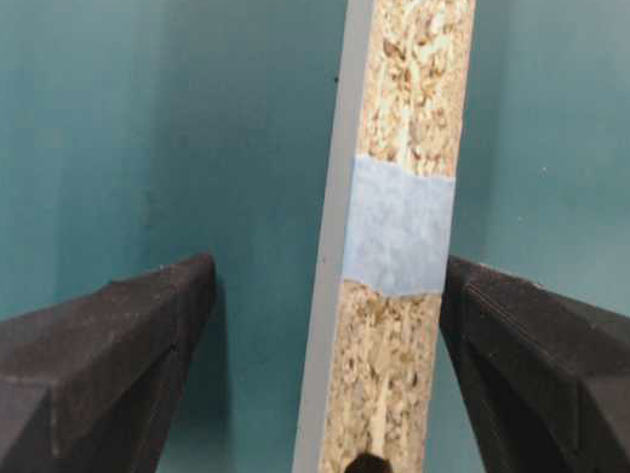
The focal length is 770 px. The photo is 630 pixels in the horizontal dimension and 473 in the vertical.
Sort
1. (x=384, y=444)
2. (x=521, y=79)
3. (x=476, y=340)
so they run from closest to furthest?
(x=384, y=444)
(x=476, y=340)
(x=521, y=79)

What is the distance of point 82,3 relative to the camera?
13.6 centimetres

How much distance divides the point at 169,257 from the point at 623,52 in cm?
9.2

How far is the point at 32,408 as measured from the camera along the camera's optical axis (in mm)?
72

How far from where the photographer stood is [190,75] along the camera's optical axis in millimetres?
138

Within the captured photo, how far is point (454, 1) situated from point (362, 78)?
0.049 ft

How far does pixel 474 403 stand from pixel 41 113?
90 mm

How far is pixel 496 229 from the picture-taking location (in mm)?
144

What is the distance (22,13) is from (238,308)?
0.065 metres

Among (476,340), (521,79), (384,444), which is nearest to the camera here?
(384,444)

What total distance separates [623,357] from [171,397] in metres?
0.074

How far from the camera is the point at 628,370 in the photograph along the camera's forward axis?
0.269 feet

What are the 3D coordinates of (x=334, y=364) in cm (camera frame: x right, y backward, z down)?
(0.3, -9.8, 1.6)

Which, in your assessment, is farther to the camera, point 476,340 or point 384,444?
point 476,340

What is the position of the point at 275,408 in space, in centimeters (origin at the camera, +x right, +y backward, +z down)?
(-0.7, -14.2, 3.2)

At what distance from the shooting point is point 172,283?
0.125 meters

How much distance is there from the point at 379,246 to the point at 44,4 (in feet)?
0.260

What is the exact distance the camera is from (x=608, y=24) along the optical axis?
0.145 meters

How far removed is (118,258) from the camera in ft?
0.452

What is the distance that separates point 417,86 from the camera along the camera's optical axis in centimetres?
9.9

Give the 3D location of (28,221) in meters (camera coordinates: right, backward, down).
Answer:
(-0.051, -0.136, -0.003)

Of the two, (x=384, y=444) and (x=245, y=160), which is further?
(x=245, y=160)

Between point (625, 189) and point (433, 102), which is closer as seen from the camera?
point (433, 102)
